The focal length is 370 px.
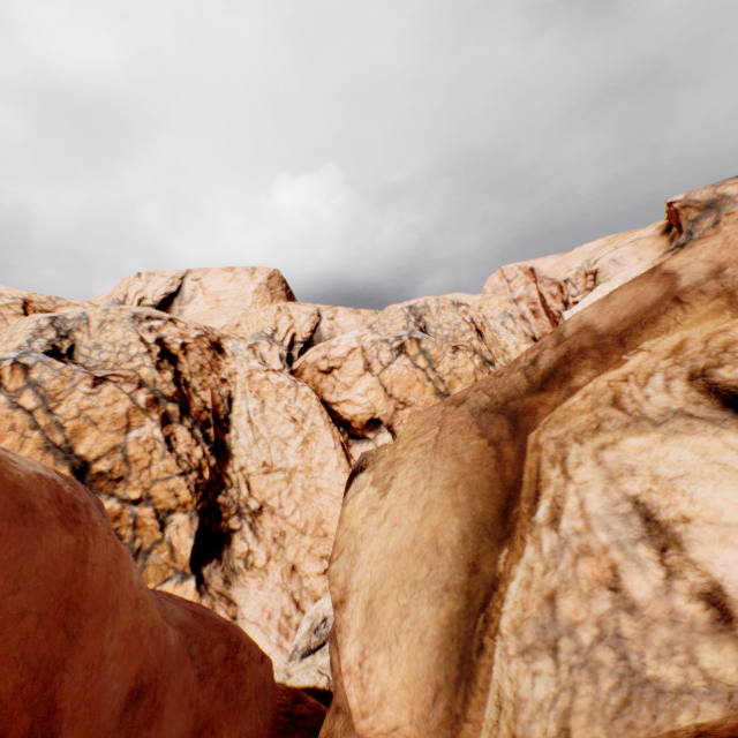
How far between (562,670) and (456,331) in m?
36.3

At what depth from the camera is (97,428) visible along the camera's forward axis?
20.4 meters

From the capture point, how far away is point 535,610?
10.5 ft

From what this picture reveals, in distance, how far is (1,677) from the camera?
2.91 m

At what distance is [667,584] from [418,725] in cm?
227

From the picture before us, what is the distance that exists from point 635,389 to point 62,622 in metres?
7.16

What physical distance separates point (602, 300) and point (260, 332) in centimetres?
3229

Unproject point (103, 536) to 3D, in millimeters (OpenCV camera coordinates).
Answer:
(-3326, 2099, 4617)

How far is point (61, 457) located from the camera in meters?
19.5

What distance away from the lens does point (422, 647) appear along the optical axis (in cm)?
336

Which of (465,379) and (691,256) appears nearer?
(691,256)

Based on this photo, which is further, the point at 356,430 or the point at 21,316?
the point at 21,316

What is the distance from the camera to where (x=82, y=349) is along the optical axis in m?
22.6

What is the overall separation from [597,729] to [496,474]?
2.38 metres

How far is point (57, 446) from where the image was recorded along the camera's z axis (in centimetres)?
1953

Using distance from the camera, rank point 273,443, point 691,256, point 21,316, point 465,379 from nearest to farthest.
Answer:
point 691,256, point 273,443, point 465,379, point 21,316

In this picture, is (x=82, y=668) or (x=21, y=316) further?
(x=21, y=316)

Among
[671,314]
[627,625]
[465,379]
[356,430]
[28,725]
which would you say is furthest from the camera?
[465,379]

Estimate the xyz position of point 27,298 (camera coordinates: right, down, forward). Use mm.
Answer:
(-52756, -10943, 56938)

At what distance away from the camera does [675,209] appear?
3209cm

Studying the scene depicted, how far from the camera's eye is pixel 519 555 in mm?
3678

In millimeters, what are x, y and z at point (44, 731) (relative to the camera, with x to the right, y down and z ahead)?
(-2799, 3127, 3182)

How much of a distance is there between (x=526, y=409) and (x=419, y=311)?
33.4 metres
